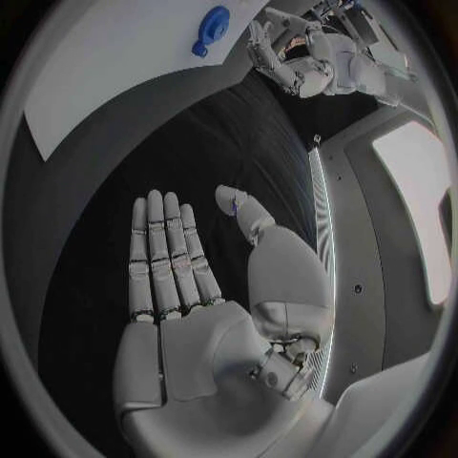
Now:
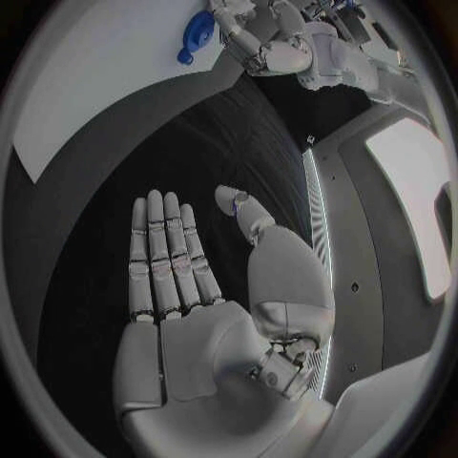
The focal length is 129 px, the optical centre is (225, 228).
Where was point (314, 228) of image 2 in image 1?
[319, 228]
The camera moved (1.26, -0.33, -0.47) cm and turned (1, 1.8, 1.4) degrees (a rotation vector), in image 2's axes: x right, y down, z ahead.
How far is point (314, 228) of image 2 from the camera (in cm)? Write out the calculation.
Match in image 1: (319, 228)
Lens distortion: too large to triangulate
Depth ≈ 166.5 cm
